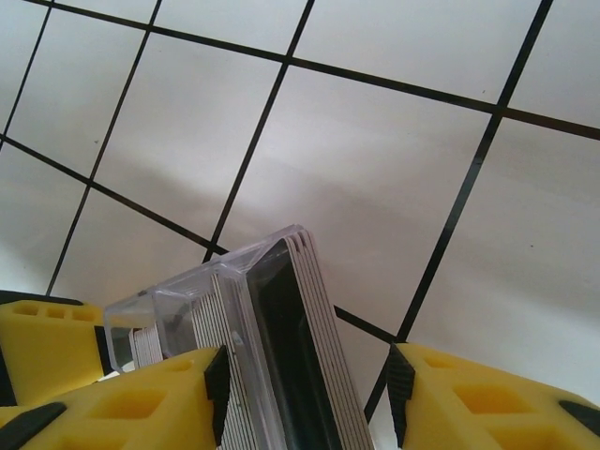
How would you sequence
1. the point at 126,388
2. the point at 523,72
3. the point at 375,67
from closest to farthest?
the point at 126,388 < the point at 523,72 < the point at 375,67

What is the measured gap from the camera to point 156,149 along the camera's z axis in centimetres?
20.8

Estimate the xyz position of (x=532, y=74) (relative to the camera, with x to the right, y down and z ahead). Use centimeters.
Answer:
(9.0, -5.9, 14.1)

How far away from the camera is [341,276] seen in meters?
0.161

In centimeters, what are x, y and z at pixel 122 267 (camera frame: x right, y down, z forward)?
(-10.0, 2.2, 20.9)

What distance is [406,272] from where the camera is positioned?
0.151m

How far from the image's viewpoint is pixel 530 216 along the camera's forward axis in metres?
0.136

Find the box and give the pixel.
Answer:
(187, 300)

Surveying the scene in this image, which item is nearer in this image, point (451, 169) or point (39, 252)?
point (451, 169)

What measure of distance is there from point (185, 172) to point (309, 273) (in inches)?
5.11

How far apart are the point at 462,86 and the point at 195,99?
134mm

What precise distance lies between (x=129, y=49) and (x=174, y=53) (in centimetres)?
3.7

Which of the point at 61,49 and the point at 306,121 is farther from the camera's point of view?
the point at 61,49

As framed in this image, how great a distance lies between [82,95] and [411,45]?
204mm

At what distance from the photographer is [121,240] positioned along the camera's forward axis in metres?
0.211

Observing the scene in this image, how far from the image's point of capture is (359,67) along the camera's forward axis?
168 millimetres

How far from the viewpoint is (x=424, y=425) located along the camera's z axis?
0.069 meters

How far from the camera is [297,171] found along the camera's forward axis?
0.174 meters
